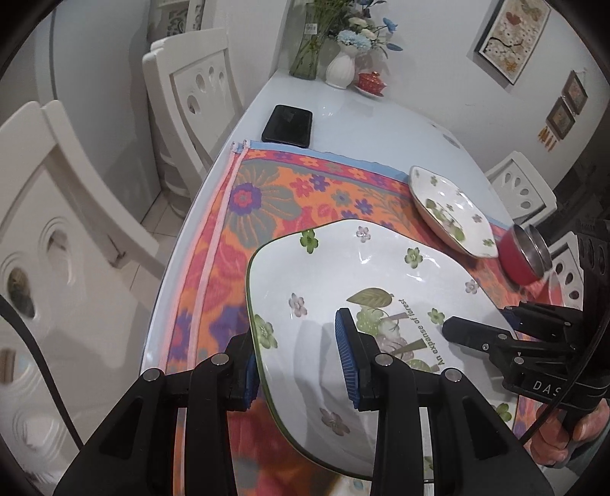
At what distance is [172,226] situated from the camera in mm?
1044

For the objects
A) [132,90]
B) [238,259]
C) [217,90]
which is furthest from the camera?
[132,90]

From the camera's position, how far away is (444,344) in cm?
14.6

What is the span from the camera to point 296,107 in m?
0.450

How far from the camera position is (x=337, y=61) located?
56.2 cm

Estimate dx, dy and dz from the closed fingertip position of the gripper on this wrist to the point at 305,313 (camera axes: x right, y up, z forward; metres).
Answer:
(0.002, 0.001, 0.003)

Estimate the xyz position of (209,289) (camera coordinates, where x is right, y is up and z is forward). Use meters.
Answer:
(-0.075, -0.028, 0.177)

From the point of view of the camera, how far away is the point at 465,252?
9.49 inches

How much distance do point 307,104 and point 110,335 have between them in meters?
0.577

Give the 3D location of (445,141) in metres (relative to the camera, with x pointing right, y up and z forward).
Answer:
(0.513, 0.406, 0.657)

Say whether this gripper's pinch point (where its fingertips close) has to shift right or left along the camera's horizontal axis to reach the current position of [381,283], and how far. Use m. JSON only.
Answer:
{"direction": "right", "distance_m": 0.060}

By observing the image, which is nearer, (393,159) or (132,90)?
(393,159)

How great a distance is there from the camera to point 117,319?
20.1cm

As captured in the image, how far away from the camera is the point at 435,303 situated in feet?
0.548

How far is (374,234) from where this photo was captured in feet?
0.573

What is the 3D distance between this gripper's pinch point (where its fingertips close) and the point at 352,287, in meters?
0.046

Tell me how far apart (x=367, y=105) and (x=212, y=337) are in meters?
0.744

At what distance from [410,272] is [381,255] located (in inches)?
1.22

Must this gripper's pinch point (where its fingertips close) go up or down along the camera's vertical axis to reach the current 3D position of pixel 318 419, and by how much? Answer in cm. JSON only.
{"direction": "down", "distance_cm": 4.2}

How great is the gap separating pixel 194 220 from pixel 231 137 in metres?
0.183

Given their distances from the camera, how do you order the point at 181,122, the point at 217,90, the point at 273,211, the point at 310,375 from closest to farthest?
the point at 310,375 → the point at 273,211 → the point at 181,122 → the point at 217,90

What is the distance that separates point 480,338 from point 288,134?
37.1 cm

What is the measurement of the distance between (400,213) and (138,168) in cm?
110.1

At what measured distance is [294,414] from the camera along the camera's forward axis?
0.080 meters

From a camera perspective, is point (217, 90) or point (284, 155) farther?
point (217, 90)

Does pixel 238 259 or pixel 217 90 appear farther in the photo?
pixel 217 90

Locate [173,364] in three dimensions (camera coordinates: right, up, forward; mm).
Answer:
(-96, -81, 141)
